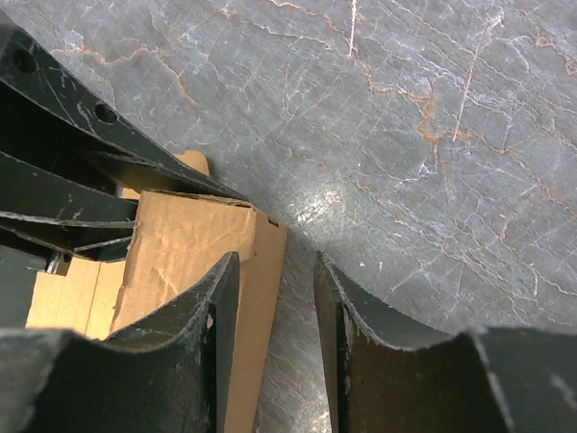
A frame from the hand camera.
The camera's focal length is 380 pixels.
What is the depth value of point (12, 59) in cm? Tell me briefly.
Estimated at 12.2 centimetres.
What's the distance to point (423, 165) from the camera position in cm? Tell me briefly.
Around 22.9 centimetres.
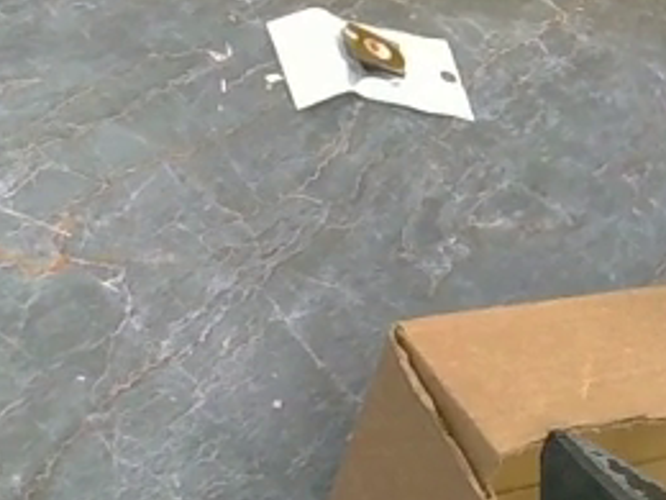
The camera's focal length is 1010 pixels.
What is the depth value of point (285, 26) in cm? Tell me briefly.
Estimated at 43.7 centimetres.
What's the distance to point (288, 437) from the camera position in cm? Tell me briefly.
Around 31.6 centimetres.
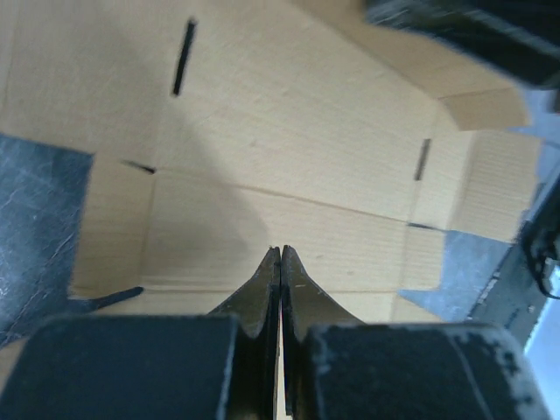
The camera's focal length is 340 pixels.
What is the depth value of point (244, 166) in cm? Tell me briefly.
Estimated at 16.6 centimetres.
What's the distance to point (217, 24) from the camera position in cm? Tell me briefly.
Around 15.0 centimetres.
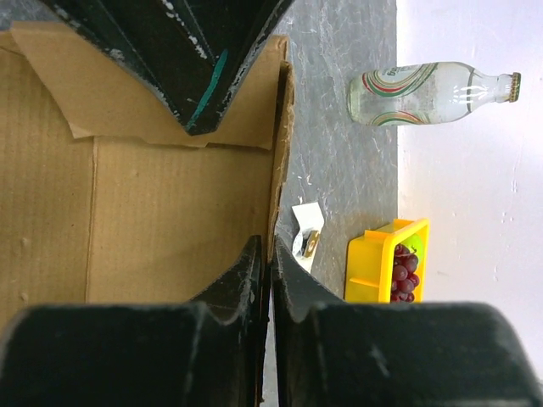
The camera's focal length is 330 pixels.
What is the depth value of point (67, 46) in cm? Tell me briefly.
Estimated at 12.8 centimetres.
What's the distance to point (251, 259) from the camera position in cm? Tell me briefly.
Around 11.4 centimetres.
